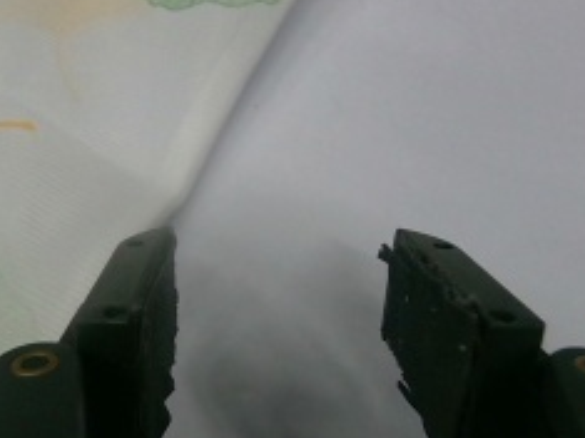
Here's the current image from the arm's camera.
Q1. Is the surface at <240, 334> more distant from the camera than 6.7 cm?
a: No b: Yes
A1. b: Yes

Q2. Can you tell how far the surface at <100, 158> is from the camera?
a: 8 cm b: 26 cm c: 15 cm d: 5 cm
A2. c: 15 cm

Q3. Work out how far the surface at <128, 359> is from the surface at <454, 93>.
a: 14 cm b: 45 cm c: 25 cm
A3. a: 14 cm

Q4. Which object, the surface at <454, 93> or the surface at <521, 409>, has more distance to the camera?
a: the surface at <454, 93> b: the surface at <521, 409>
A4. a: the surface at <454, 93>

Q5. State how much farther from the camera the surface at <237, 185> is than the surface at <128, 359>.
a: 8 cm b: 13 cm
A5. a: 8 cm

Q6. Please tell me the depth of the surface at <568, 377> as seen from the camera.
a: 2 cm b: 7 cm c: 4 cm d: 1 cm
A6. b: 7 cm

